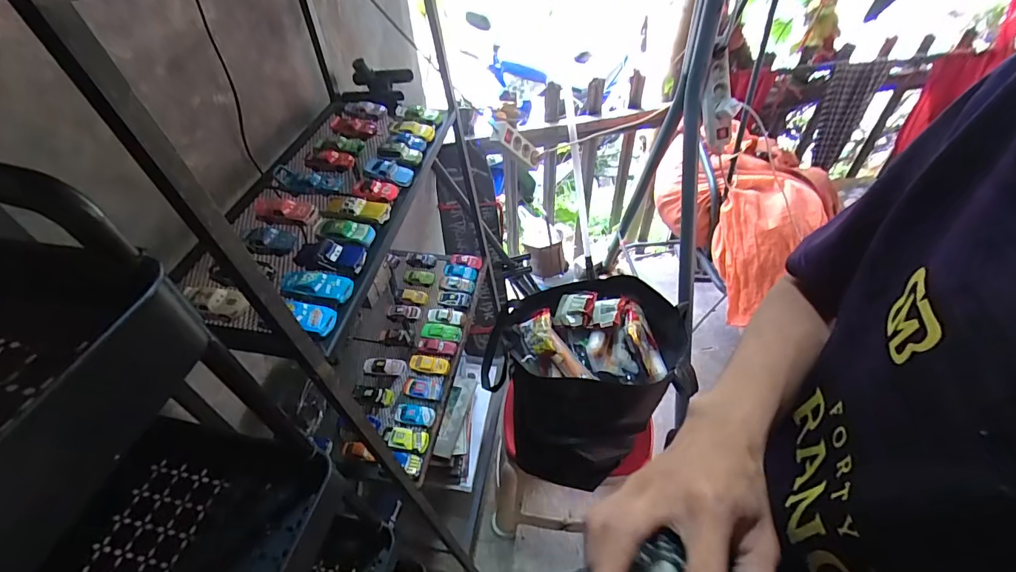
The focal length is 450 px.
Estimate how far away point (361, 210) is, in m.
0.60
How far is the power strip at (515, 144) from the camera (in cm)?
120.7
